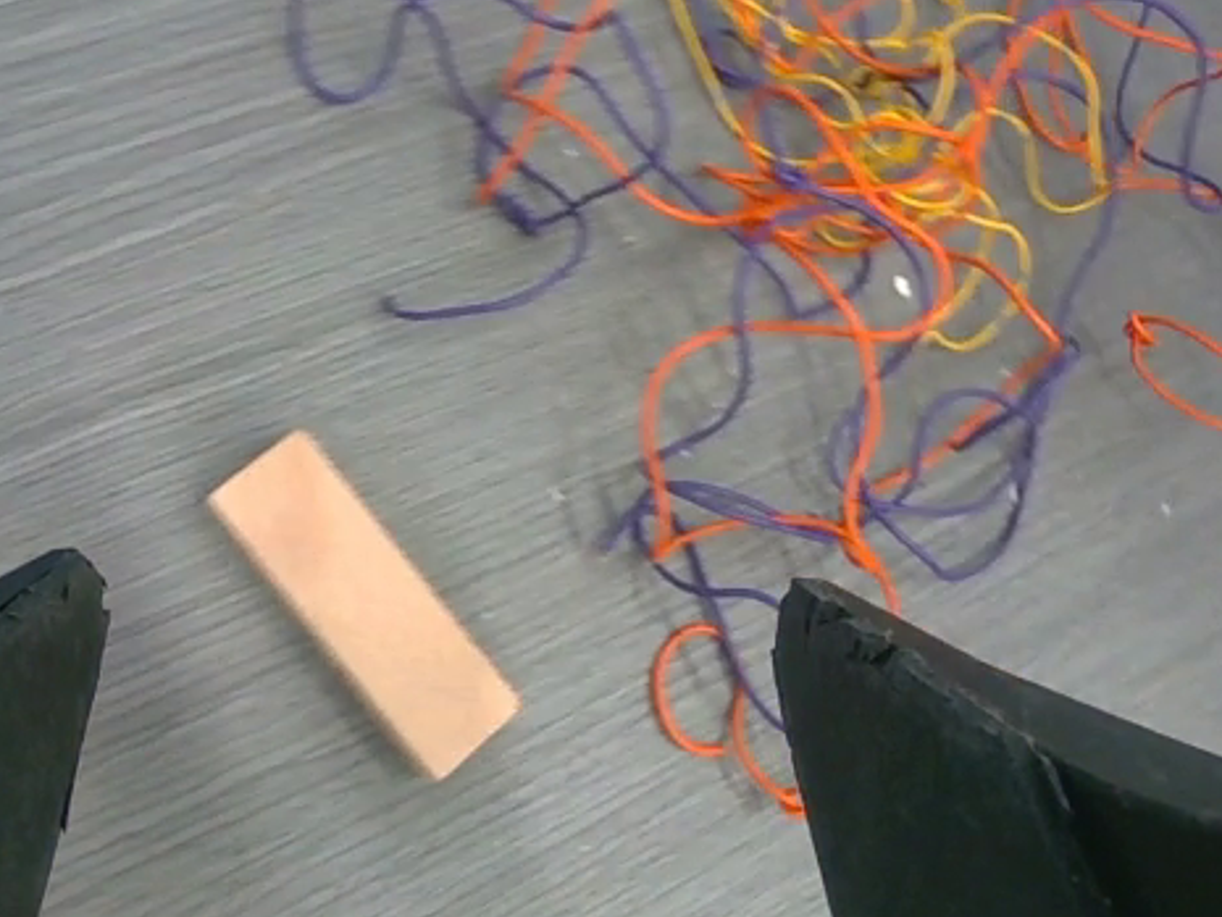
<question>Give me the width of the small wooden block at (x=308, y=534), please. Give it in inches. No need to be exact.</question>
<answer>~1 inch</answer>
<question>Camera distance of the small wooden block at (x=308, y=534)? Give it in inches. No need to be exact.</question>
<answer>~9 inches</answer>
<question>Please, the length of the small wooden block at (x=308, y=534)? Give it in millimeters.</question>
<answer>~74 millimeters</answer>
